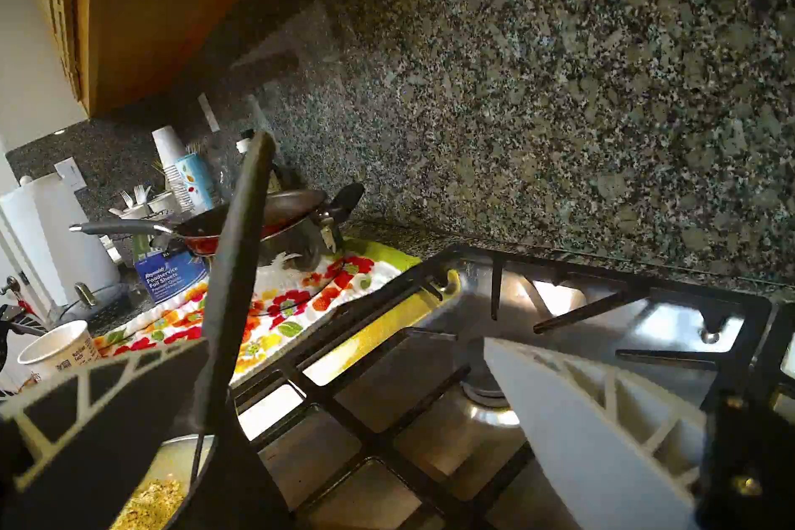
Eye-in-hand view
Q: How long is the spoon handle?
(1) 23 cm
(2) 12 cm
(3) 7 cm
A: (2)
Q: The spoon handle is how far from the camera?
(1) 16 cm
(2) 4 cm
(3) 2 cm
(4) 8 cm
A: (1)
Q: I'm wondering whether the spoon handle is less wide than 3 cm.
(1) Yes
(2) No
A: (1)
